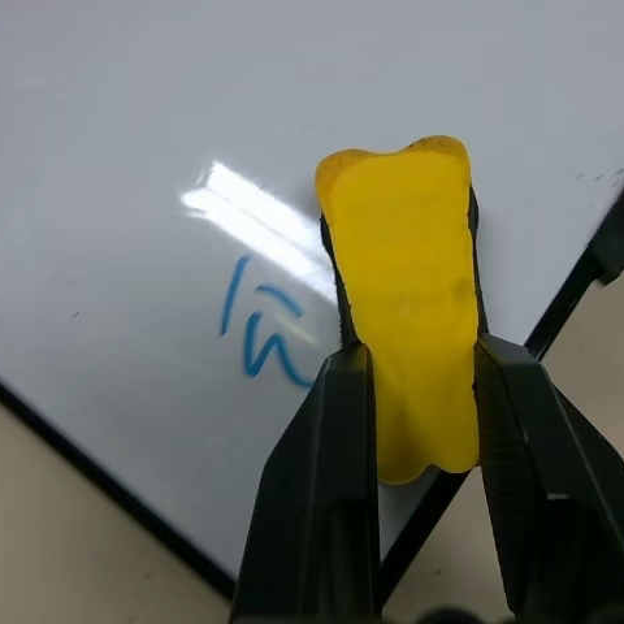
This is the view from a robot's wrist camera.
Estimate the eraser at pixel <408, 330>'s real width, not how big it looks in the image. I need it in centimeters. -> For the eraser at pixel <408, 330>, the width is 2.9 centimeters.
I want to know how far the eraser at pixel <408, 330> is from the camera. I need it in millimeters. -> Measured from the camera, the eraser at pixel <408, 330> is 102 millimeters away.
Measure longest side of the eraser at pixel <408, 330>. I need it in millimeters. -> The longest visible dimension of the eraser at pixel <408, 330> is 65 millimeters.
